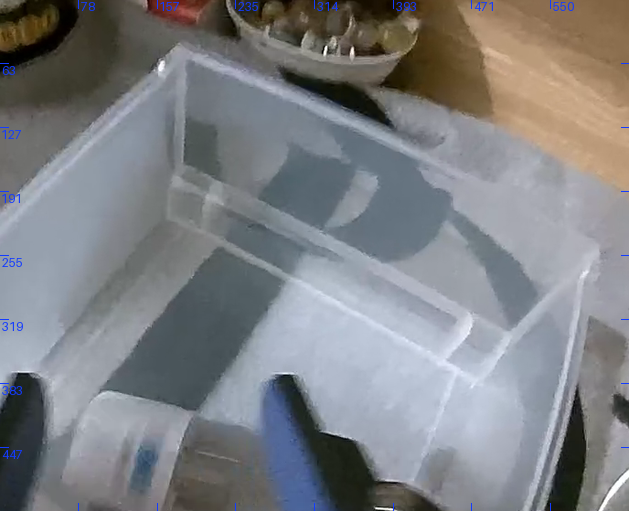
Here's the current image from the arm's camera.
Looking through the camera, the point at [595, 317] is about 259 mm away.
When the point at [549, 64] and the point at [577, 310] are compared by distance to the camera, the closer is the point at [577, 310].
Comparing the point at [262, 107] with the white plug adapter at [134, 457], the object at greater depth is the point at [262, 107].
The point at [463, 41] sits 337 mm from the camera.
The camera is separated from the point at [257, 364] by 206 mm.
